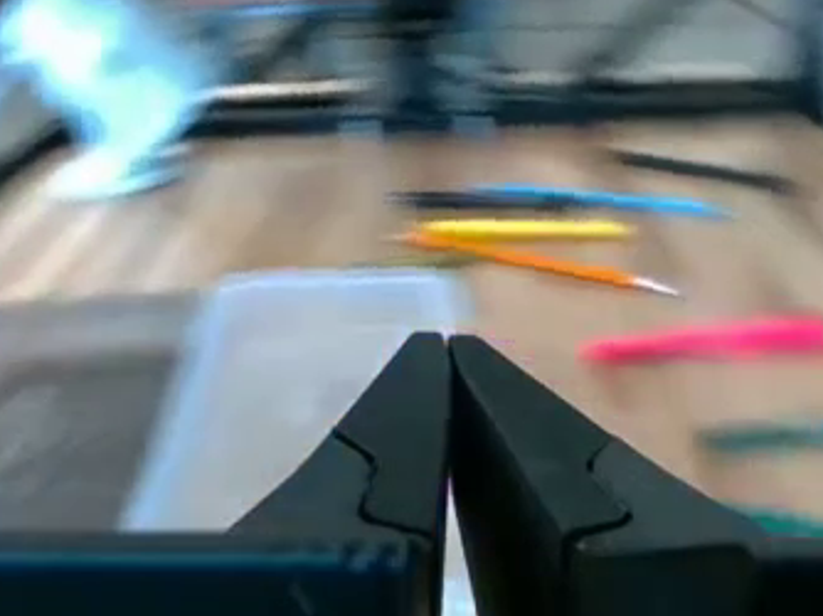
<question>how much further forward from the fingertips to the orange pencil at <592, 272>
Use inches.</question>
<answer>14.4 in.</answer>
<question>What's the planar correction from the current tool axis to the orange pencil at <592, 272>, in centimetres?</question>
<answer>Right by 11.9 cm, down by 13.4 cm.</answer>
